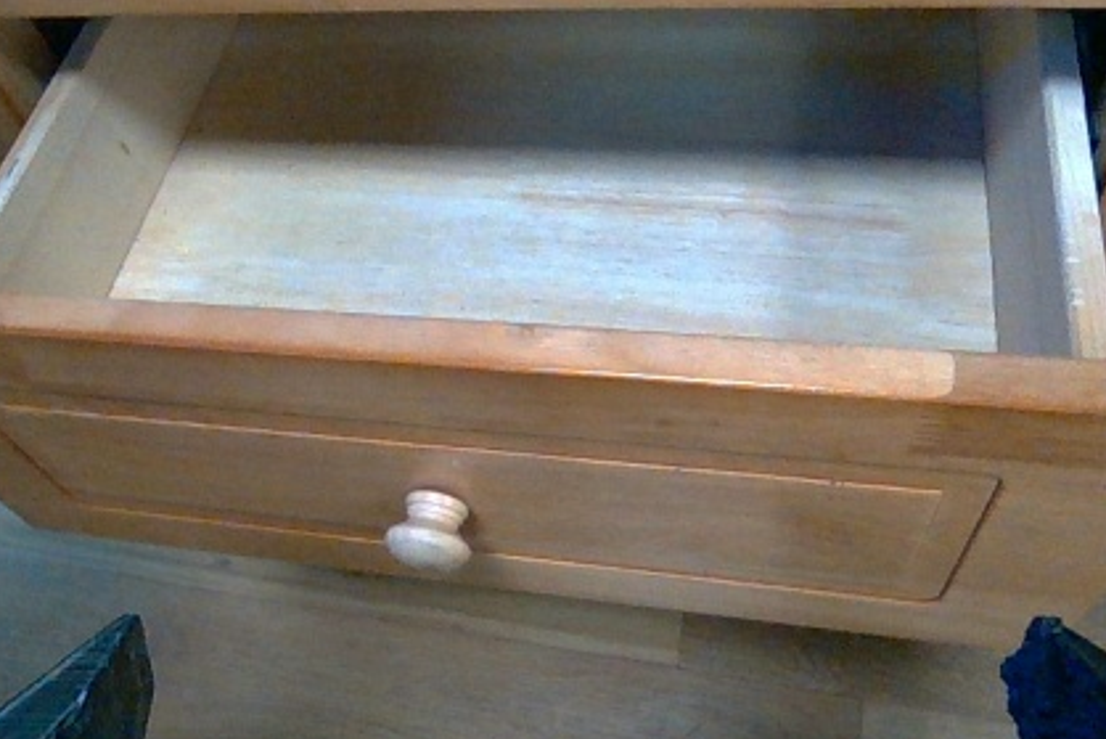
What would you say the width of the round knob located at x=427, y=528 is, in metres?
About 0.021 m.
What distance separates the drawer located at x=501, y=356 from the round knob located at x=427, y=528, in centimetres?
About 7.3 cm.
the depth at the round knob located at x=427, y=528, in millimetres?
About 298 mm.
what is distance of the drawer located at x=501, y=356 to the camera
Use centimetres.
About 24.5 cm.
